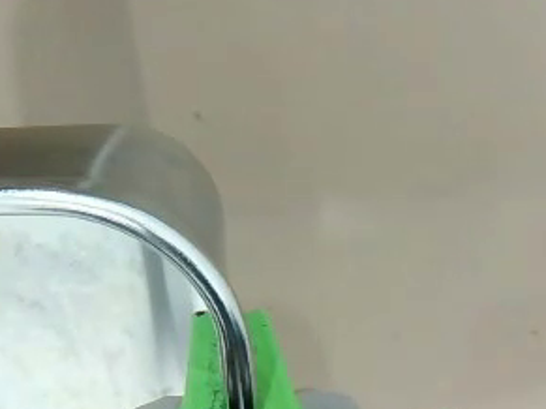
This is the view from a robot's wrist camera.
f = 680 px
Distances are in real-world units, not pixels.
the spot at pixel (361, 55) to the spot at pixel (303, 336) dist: 13.9 centimetres
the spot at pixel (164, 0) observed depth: 27.7 centimetres
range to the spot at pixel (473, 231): 29.6 centimetres
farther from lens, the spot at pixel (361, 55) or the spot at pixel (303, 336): the spot at pixel (303, 336)
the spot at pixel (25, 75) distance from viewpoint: 29.8 centimetres
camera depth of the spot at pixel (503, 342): 31.5 centimetres
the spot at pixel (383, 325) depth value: 32.1 centimetres
